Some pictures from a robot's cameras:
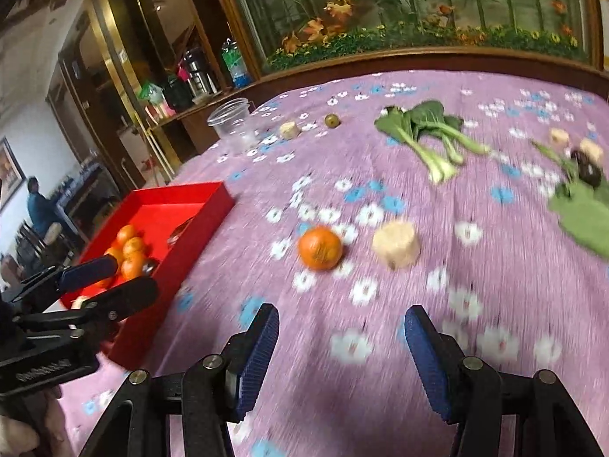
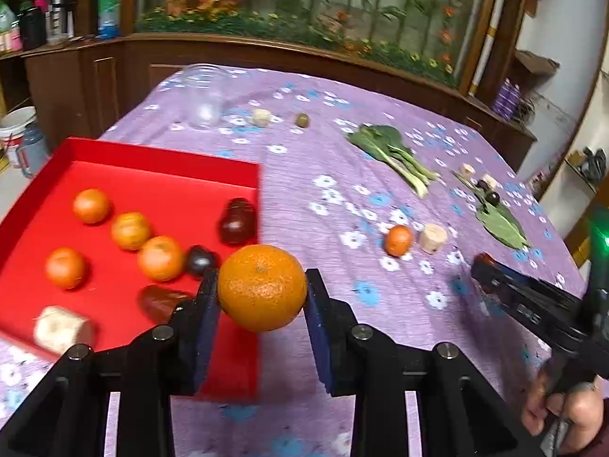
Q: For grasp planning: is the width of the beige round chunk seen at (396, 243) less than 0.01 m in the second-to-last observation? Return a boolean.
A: False
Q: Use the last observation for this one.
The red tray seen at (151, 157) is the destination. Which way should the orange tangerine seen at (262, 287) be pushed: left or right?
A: Left.
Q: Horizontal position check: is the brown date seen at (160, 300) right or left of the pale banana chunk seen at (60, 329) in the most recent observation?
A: Right.
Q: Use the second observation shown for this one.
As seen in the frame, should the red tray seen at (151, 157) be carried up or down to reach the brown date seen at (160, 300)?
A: Down.
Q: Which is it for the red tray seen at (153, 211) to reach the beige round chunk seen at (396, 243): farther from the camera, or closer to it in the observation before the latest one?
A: Closer.
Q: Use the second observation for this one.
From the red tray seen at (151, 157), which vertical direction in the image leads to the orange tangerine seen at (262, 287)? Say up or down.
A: Down.
